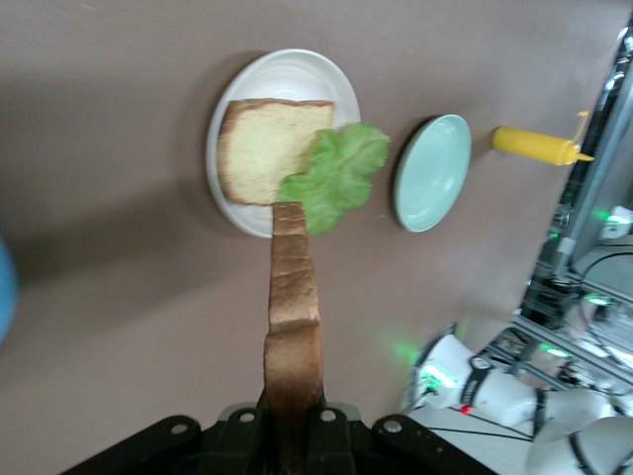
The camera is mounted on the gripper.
**Compare the depth of the surface at column 449, row 149 and the surface at column 541, row 40; which is closer to the camera?**
The surface at column 449, row 149

**How far from the camera would you say the surface at column 273, row 330 is? Roughly is fine.**
0.13 metres

**What's the depth to the surface at column 47, row 363? Roughly is fine.**
0.34 metres

**Estimate the depth separation of the surface at column 497, row 38 relative to the surface at column 204, row 229. Roughly is fine.**
0.26 metres

**Taking depth into account, what's the distance between the surface at column 47, row 363 and the surface at column 204, row 229? Roughly is fine.**
0.18 metres

**Depth estimate for the surface at column 186, row 201, please. Roughly is fine.**
0.38 metres

**How far is the surface at column 273, row 330 to the surface at column 541, row 40? Roughly is fine.**
0.92 metres

**How far is the surface at column 497, row 38 from the surface at column 186, row 201? Roughly is fine.**
0.61 metres

